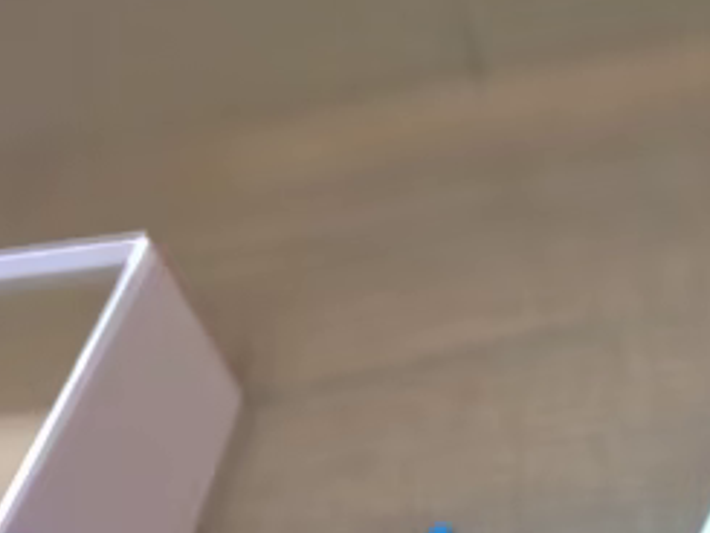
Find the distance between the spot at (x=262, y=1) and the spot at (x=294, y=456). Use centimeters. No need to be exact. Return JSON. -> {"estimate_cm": 33}
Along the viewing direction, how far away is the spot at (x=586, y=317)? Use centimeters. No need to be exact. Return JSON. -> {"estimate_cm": 44}
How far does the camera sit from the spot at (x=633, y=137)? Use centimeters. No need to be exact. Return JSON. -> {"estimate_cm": 53}
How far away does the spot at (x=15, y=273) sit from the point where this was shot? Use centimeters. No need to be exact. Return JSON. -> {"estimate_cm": 44}
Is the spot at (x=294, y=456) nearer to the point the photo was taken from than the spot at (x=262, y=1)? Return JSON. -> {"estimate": true}
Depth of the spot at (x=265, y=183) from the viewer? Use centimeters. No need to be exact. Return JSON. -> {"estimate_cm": 62}
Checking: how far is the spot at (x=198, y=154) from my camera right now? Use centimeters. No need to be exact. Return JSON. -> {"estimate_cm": 67}
